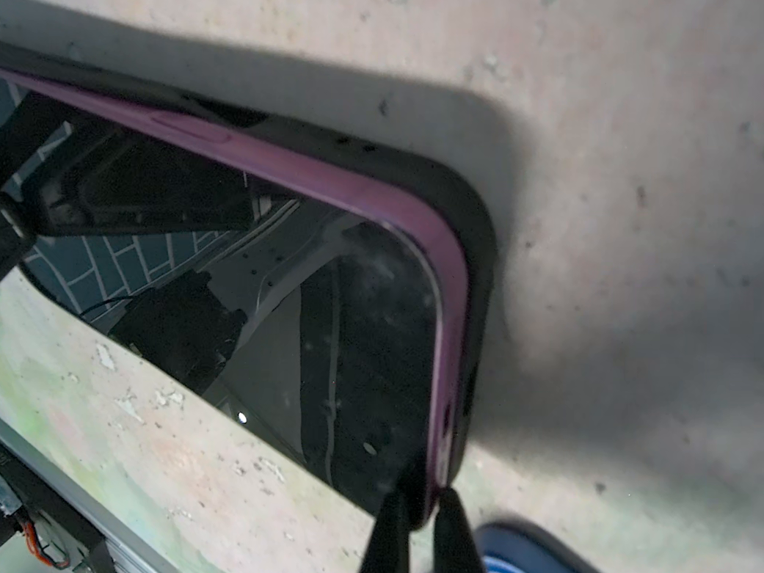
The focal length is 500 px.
Prompt: distance gripper fingertips→the purple phone case at (374, 199)?
A: 86 millimeters
B: 181 millimeters
C: 60 millimeters
D: 125 millimeters
Response: C

